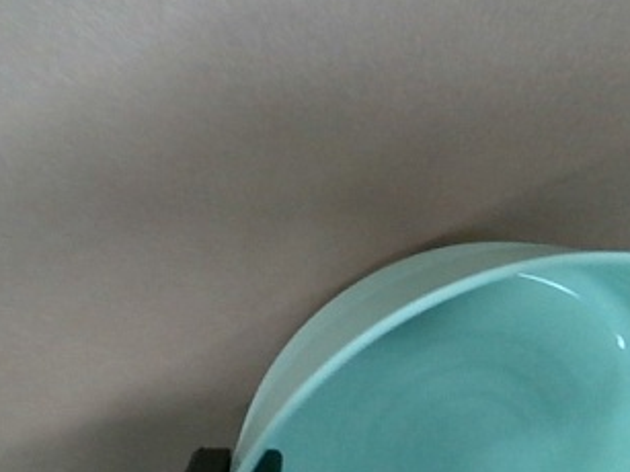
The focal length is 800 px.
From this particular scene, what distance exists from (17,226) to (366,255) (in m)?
0.07

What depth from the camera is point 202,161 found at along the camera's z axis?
0.16 m

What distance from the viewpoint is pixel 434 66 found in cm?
15.8

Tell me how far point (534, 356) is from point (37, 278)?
0.11 meters

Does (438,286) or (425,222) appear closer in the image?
(438,286)

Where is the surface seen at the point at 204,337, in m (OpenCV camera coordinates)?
(-0.024, 0.022, 0.172)

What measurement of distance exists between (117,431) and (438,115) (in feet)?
0.32

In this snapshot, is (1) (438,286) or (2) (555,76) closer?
(1) (438,286)

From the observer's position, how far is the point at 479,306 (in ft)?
0.55

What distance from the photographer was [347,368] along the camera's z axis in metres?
0.17

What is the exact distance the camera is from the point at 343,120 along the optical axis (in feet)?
0.53

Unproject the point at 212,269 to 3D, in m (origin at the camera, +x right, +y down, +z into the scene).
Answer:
(-0.022, 0.007, 0.168)

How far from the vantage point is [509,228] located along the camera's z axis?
0.17m

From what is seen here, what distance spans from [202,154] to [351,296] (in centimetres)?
4.2

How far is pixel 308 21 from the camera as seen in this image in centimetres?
15.5

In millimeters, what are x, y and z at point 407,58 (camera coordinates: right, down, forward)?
(18, -35, 157)

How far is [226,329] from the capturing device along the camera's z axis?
0.563 ft

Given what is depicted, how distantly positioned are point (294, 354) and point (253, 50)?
0.198ft

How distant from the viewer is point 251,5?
153mm

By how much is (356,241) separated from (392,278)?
1.4cm
